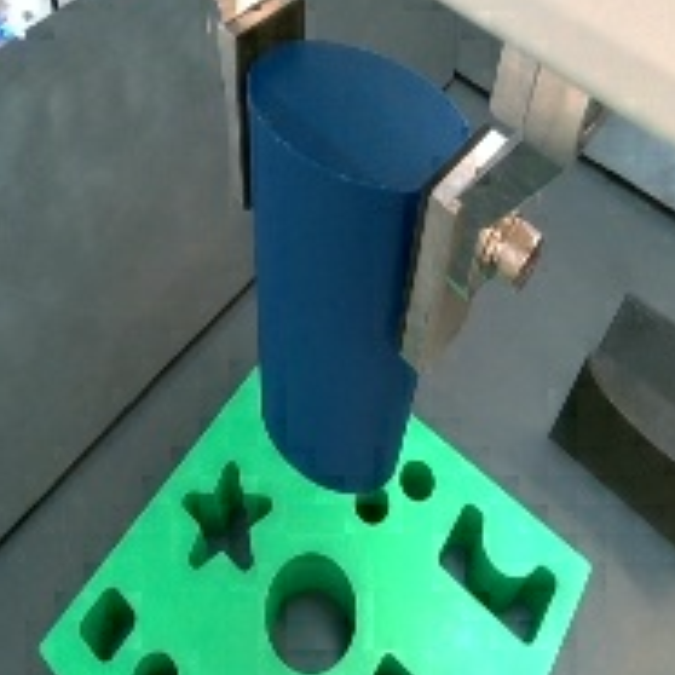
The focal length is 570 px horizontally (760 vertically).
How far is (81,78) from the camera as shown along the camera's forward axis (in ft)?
1.341

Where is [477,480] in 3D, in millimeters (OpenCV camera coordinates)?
(89, 69, 365)

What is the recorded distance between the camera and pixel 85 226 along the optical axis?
413mm

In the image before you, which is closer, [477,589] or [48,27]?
[477,589]

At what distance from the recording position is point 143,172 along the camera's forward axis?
438mm

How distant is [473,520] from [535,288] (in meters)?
0.204

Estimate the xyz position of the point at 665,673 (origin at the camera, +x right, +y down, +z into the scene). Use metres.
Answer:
(0.207, 0.159, 0.362)

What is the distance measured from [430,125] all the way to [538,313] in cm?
38.5

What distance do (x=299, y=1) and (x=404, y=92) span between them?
0.108 ft

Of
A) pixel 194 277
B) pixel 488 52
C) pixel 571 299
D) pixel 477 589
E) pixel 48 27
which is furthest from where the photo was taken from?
pixel 488 52

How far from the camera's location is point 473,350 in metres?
0.474

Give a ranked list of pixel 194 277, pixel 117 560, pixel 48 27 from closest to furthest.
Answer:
pixel 117 560 < pixel 48 27 < pixel 194 277

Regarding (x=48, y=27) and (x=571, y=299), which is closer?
(x=48, y=27)

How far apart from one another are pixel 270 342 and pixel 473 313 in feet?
1.173

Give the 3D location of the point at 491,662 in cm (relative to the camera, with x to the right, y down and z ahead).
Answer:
(8.5, 13.5, 31.4)

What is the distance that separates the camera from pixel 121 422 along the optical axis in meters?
0.434

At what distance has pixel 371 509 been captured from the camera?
390 mm

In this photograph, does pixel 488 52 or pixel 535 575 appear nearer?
pixel 535 575

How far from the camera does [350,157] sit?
126 mm

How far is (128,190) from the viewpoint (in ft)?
1.413

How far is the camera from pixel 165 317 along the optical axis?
0.451 metres

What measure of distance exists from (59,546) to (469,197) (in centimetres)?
37.5

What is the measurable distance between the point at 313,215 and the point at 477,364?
14.21 inches
